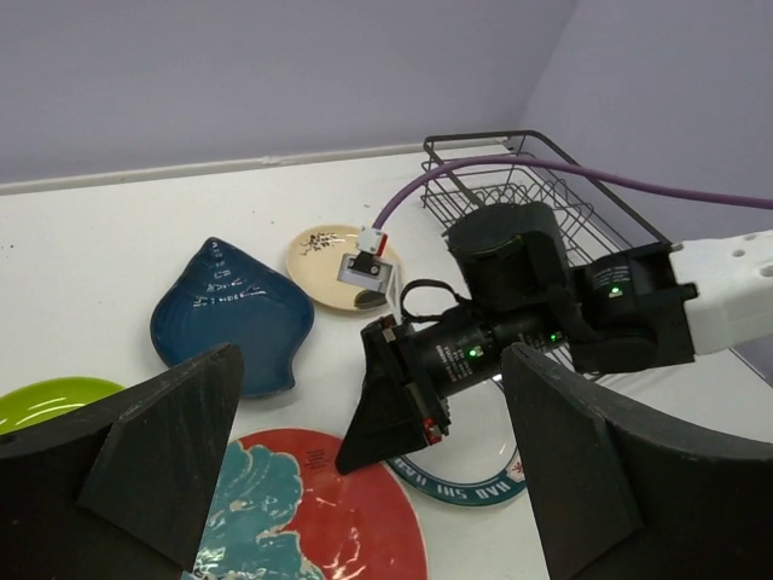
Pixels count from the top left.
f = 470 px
Input: i need the depth for the dark teal teardrop plate at (230, 299)
Measure in inches. Round it. Leave out the unit.
Output: 20
Input: After going 8 inches forward, am I still short of the lime-green plate at (36, 404)? Return a boolean.
Output: False
